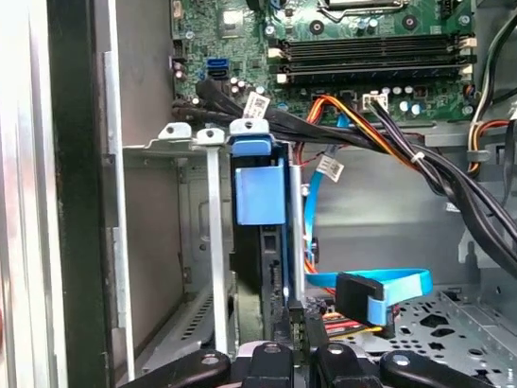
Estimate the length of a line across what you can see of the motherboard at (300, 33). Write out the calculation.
True span ≈ 24.2 cm
Edges: (172, 33), (472, 33)
Span in pixels = 472 - 172 = 300 px
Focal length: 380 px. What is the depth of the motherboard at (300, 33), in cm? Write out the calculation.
Distance from the camera = focal length × true span / span in pixels = 380 × 24.2 / 300 = 30.7 cm
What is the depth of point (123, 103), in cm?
20.9
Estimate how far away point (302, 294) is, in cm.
18.0
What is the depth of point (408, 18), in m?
0.298
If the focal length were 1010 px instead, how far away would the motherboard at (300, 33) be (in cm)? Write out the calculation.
Distance from the camera = focal length × true span / span in pixels = 1010 × 24.2 / 300 = 81.5 cm
